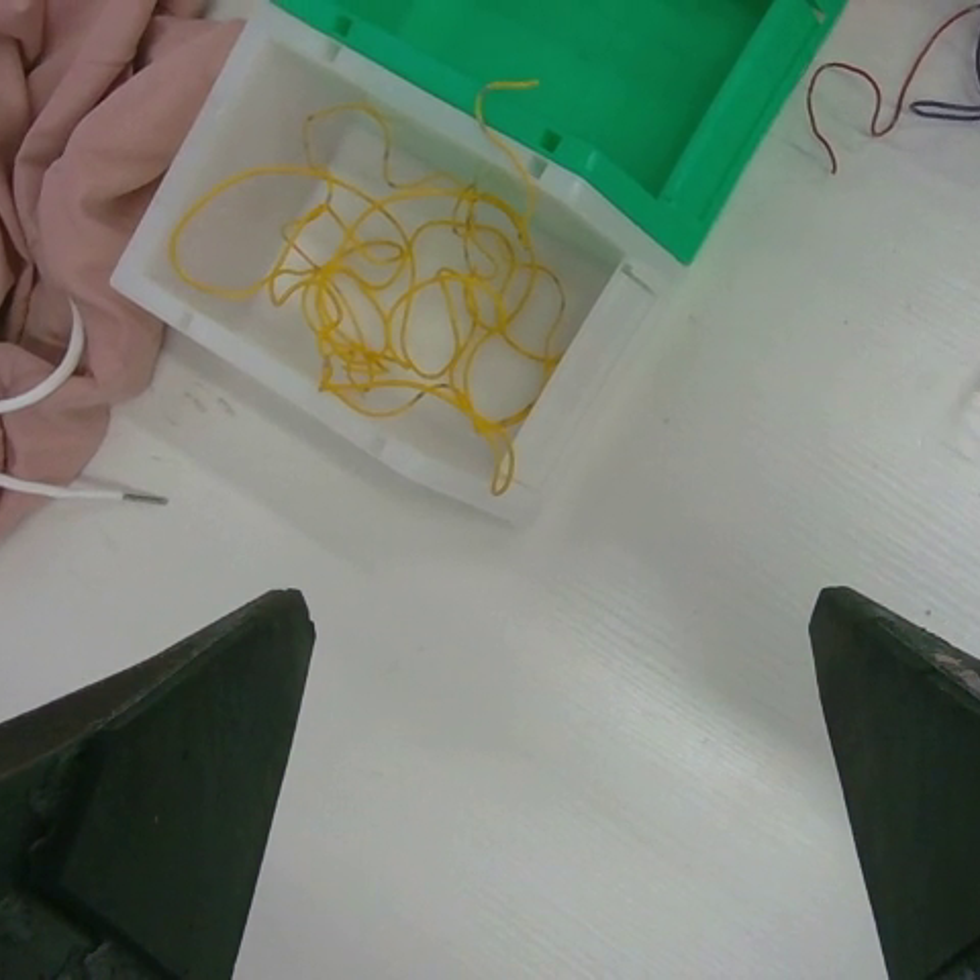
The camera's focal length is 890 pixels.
Prompt: Left/right offset of the white bin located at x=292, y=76 with respect to the end effector?
Response: The lateral offset of the white bin from the gripper fingertips is 10.2 centimeters to the left.

Prompt: Left/right offset of the white drawstring located at x=54, y=382 with respect to the end effector?
Response: The lateral offset of the white drawstring located at x=54, y=382 from the gripper fingertips is 21.4 centimeters to the left.

Prompt: gripper pushed 42 centimeters where it points... still short of the white drawstring located at x=54, y=382?
Response: No.

Prompt: How far is it, along the gripper's heading, from the fingertips to the white bin?
Response: For the fingertips to be even with the white bin, the arm must advance 25.7 centimeters.

